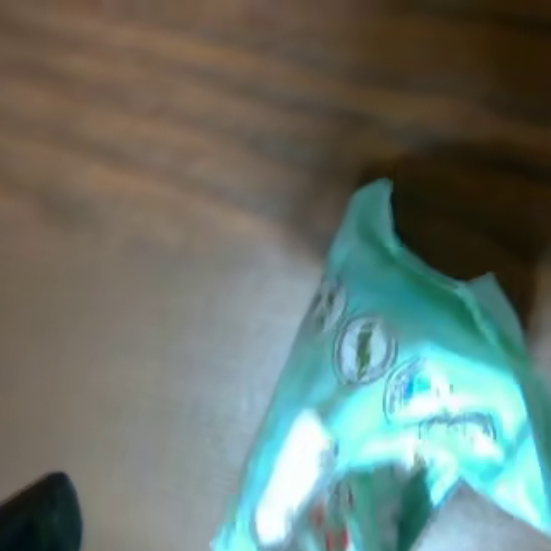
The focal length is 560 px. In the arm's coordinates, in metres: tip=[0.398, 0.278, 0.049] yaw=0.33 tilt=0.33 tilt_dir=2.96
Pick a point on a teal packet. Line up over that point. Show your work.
Teal packet: pixel (407, 412)
Spot straight below the gripper: (334, 470)
Gap right in the picture ≈ 0.014 m
Gap up in the picture ≈ 0.015 m
Picture right, in the arm's axes = (cos(yaw), sin(yaw)) = (cos(0.33), sin(0.33)) = (0.946, 0.324)
Picture up, in the arm's axes = (-sin(yaw), cos(yaw)) = (-0.324, 0.946)
Move = gap right × picture right + gap up × picture up = 0.014 × (0.946, 0.324) + 0.015 × (-0.324, 0.946) = (0.008, 0.019) m
Target = tip + move = (0.398, 0.278) + (0.008, 0.019) = (0.406, 0.297) m
Distance to move = √(0.008² + 0.019²) = 0.021 m
Lined up to begin with (within 0.02 m)? 0.021 ≥ 0.02, so no
